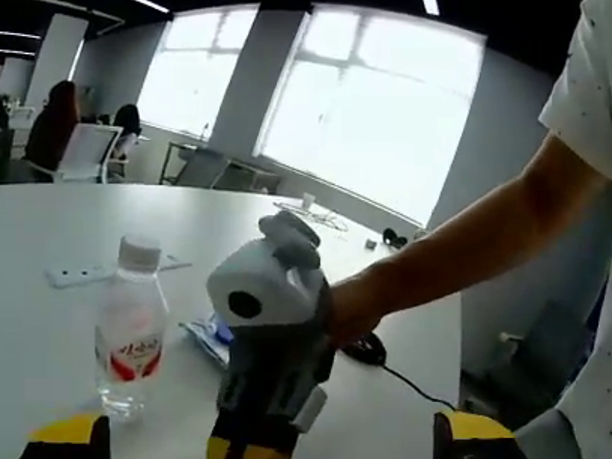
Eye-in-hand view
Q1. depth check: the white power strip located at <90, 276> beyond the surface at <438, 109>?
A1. no

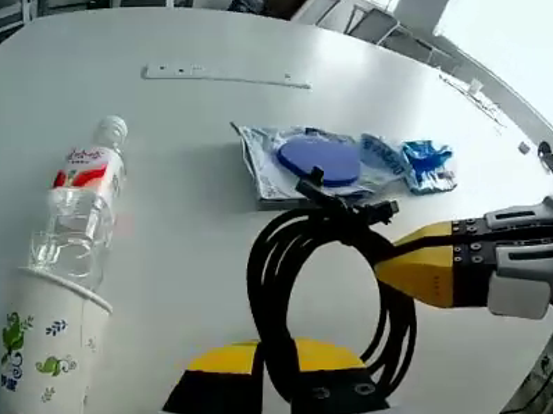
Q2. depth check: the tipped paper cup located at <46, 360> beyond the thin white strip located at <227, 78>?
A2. no

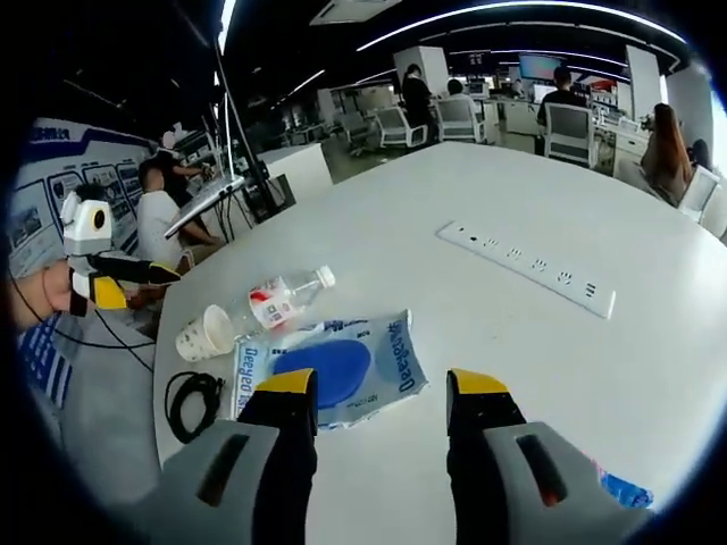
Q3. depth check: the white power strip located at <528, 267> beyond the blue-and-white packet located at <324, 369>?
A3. yes

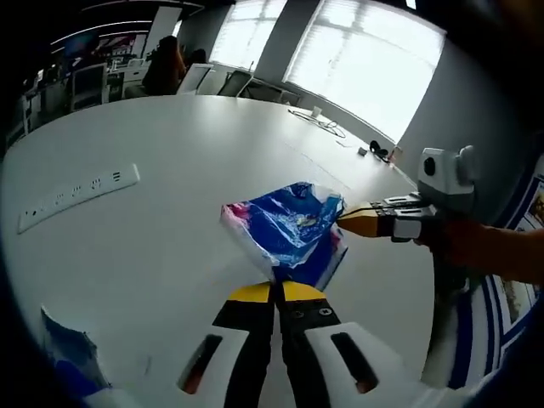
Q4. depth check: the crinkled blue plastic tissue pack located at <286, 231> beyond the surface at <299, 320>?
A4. yes

